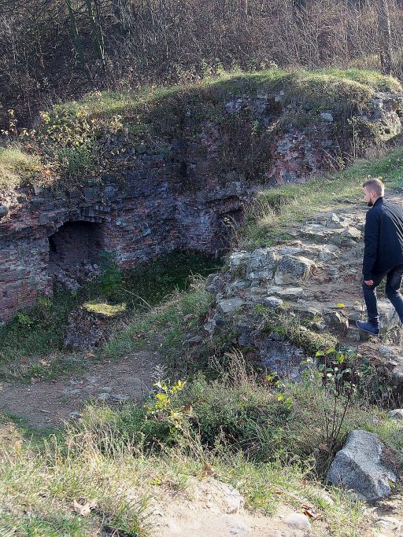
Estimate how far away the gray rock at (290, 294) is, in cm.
602.3
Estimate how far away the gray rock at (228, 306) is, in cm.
614.8
